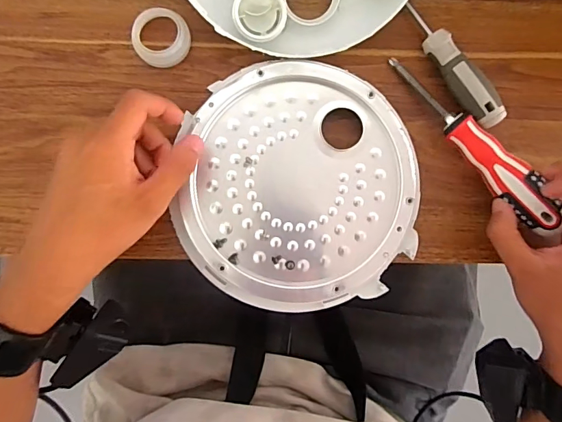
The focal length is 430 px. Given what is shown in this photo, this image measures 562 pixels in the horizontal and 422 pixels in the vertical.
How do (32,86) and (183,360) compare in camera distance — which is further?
(183,360)

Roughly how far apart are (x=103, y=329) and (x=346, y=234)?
18.8cm

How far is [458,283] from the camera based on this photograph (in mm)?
514

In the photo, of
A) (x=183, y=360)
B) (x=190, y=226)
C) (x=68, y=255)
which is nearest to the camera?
(x=68, y=255)

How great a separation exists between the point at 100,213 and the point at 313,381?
28.7cm

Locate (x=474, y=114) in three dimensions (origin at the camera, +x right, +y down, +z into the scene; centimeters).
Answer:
(15.4, -7.7, 33.2)

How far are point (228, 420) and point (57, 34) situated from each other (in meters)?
0.35

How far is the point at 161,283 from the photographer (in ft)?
1.67

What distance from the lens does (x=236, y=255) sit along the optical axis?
33.6 cm

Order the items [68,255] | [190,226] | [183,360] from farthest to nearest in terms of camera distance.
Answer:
[183,360], [190,226], [68,255]

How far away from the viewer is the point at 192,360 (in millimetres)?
456

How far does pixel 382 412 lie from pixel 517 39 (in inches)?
15.28

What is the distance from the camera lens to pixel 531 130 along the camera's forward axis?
355mm

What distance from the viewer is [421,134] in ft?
1.16

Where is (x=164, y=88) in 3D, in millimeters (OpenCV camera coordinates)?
(-95, -100, 347)

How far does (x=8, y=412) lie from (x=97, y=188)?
0.18m

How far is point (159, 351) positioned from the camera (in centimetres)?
46.6

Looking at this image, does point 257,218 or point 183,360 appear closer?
point 257,218

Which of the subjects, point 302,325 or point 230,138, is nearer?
point 230,138

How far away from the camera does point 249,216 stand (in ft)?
1.10

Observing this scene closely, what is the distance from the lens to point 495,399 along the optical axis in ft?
1.15

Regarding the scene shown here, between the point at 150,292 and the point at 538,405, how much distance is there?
15.59 inches

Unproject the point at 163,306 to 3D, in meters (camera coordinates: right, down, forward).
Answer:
(-0.136, 0.110, 0.508)
